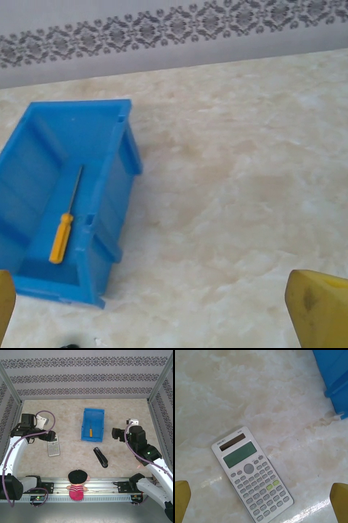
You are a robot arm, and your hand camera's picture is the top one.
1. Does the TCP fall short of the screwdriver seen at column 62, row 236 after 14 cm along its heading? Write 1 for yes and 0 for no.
1
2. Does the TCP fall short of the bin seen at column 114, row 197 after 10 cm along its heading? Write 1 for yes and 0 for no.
1
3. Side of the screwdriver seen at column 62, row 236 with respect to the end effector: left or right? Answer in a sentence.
Relative to my fingers, the screwdriver seen at column 62, row 236 is on my left.
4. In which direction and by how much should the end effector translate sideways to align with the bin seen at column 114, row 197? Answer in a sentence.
Measured sideways from the fingers, the position of the bin seen at column 114, row 197 is 4.2 cm to the left.
